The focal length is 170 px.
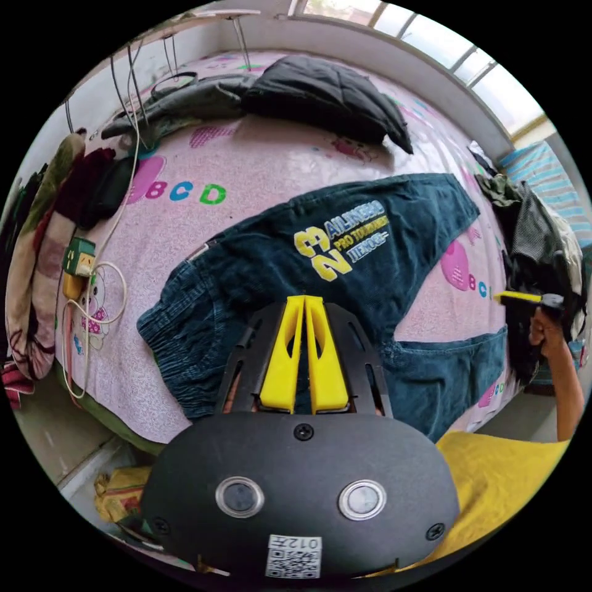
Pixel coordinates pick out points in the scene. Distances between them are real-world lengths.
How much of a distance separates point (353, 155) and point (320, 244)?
0.23m

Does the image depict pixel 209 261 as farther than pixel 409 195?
No

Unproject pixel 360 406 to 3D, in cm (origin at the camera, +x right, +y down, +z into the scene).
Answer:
(2.4, 4.1, 5.8)

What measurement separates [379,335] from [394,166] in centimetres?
35.8

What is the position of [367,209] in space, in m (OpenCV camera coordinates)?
(0.105, -0.142, 0.232)

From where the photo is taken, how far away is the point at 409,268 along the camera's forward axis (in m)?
0.23

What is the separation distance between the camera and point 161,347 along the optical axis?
0.520 feet

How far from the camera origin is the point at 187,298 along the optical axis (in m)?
0.17

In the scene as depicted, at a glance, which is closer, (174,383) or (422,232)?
(174,383)

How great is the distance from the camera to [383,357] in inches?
7.88

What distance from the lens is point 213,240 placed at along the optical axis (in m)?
0.19

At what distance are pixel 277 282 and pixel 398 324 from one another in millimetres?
185

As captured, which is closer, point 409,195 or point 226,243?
point 226,243

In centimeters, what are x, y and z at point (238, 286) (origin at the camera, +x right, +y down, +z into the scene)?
(-6.7, -1.7, 18.5)

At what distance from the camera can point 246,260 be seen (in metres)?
0.19

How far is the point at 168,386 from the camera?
0.500ft

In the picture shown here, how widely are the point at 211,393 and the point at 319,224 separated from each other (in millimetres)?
244

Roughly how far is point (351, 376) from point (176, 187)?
33.3 cm

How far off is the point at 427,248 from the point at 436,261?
34mm

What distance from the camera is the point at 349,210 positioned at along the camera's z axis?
226 millimetres

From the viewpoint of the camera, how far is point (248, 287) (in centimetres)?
18.6
